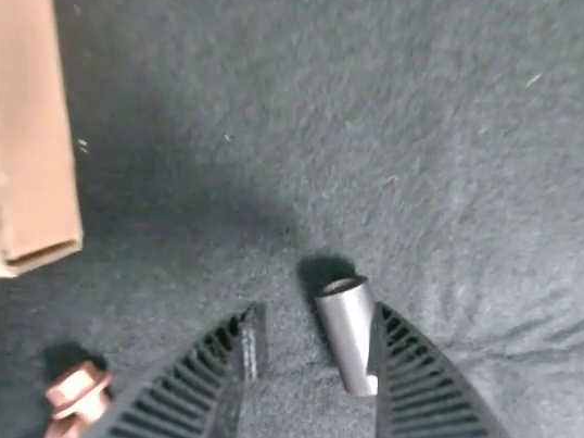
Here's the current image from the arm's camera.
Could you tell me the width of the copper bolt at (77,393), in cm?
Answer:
1.9 cm
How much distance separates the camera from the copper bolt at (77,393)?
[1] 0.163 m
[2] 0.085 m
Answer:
1
